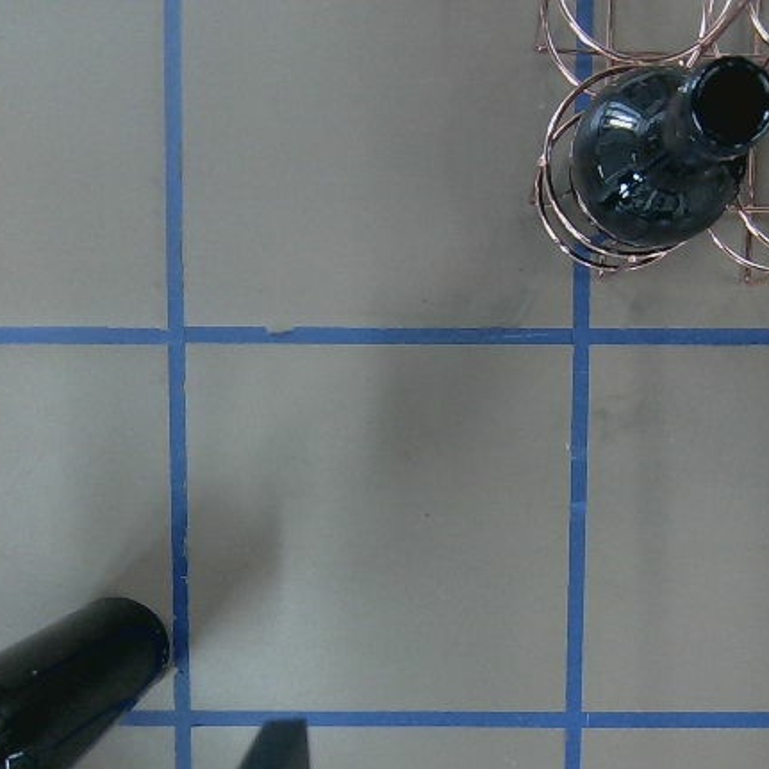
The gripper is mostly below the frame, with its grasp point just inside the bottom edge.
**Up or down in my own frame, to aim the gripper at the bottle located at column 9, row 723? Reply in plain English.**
Go down.

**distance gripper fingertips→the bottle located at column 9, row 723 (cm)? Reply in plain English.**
approx 32 centimeters

